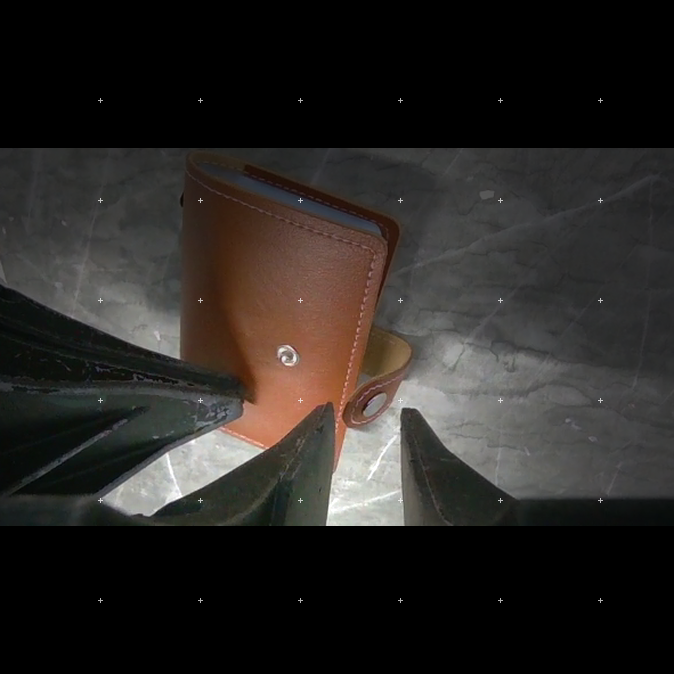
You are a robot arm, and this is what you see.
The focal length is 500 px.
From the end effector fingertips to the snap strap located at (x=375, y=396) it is 0.03 metres.
